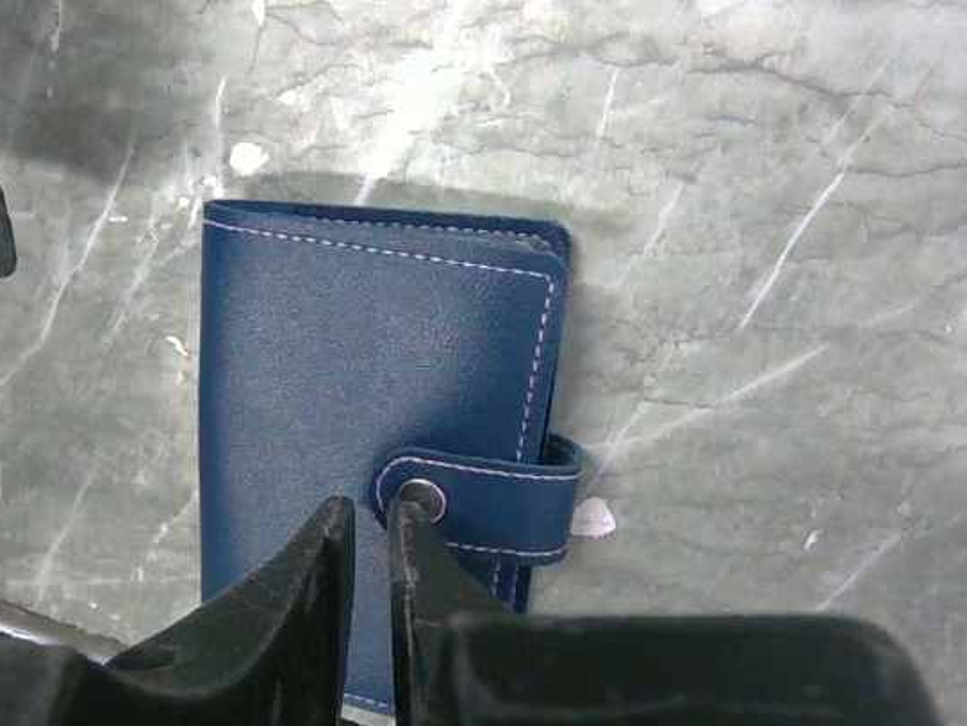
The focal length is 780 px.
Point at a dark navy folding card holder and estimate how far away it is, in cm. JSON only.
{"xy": [379, 338], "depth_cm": 15.0}
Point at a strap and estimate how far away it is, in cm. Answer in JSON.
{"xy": [511, 500], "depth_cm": 14.9}
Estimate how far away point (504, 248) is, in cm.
13.8
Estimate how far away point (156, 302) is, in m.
0.182
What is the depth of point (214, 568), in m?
0.180
